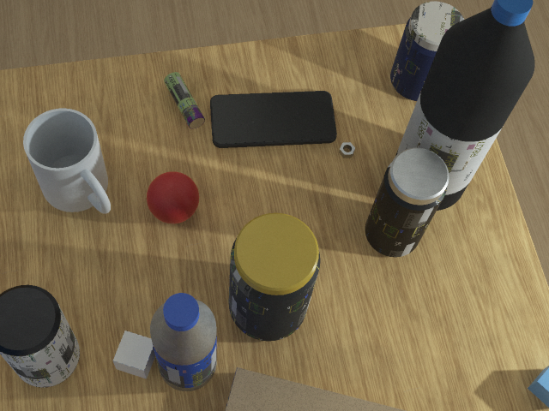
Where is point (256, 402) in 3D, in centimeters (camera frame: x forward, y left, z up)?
(80.8, 1.8, -19.3)

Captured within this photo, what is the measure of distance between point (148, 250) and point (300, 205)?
0.578ft

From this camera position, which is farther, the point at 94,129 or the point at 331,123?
the point at 331,123

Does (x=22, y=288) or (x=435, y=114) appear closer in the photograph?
(x=22, y=288)

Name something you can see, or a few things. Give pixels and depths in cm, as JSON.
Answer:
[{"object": "jar", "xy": [407, 201], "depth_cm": 79.1}, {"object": "can", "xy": [36, 336], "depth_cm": 72.2}]

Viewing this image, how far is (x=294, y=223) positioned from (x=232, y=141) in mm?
226

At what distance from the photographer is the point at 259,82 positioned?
1000 mm

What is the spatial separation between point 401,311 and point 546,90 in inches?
51.06

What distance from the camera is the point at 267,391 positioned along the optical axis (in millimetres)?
813

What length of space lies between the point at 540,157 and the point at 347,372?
123.1cm

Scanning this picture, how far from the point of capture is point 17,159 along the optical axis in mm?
934

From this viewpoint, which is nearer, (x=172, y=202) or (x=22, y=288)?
(x=22, y=288)

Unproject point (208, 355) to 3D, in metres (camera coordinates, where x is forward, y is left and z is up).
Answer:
(0.750, 0.060, -0.137)

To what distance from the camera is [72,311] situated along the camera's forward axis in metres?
0.860

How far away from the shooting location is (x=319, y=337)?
0.864m

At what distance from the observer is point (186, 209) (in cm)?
87.4

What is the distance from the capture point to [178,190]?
867 millimetres

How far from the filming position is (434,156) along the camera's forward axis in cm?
80.2
